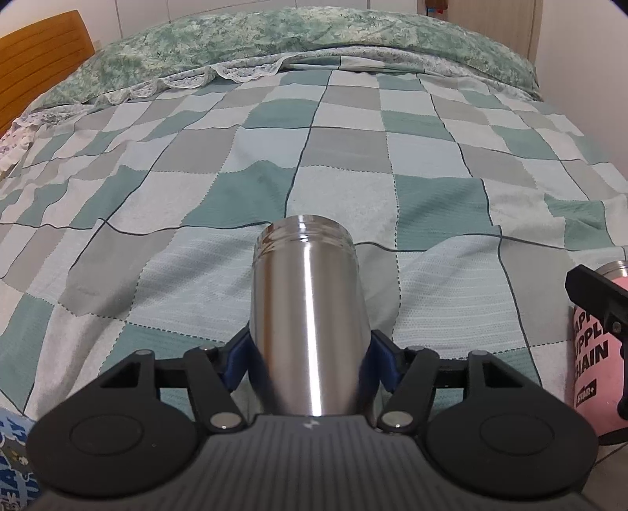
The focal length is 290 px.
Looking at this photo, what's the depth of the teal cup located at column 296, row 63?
I don't see the teal cup anywhere in the frame.
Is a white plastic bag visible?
No.
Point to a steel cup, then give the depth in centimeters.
column 308, row 315, 12.0 cm
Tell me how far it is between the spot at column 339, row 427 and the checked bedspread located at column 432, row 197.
24.4 cm.
